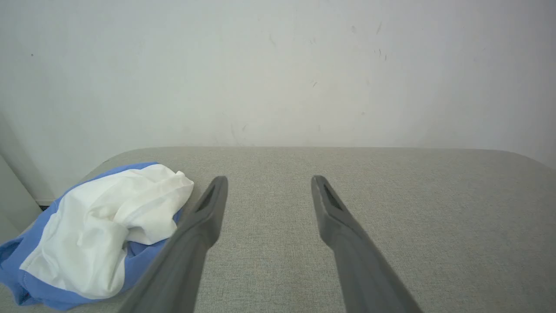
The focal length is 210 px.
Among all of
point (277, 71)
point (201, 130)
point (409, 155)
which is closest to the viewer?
point (409, 155)

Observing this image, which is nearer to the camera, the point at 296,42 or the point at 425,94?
the point at 296,42

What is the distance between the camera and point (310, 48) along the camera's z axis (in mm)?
546

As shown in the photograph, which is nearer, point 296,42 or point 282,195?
point 282,195

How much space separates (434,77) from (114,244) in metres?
0.765

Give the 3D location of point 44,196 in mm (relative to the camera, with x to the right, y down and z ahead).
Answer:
(-896, 178, 779)

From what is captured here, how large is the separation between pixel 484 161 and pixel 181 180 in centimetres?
63.6

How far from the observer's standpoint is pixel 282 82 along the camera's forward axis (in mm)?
589

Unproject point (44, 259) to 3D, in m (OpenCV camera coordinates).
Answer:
(-0.245, 0.116, 0.210)

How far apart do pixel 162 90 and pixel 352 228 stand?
653 mm

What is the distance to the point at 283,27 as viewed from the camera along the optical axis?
20.53 inches

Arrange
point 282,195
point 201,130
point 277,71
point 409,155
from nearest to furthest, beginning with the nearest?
point 282,195 → point 409,155 → point 277,71 → point 201,130

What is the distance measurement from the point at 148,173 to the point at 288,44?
0.434 m

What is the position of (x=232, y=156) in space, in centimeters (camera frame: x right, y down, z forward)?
(-9.8, 1.3, 46.9)

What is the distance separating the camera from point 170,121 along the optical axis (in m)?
0.639

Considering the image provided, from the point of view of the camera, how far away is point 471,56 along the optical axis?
0.557 metres

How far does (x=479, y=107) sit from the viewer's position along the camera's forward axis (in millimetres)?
632

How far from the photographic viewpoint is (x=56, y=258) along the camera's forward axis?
0.661ft

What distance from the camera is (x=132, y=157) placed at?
48.4 centimetres

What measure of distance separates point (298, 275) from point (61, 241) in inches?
9.85

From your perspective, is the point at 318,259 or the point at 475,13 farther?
the point at 475,13

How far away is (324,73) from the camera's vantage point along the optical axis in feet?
1.892

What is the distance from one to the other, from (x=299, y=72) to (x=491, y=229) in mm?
494
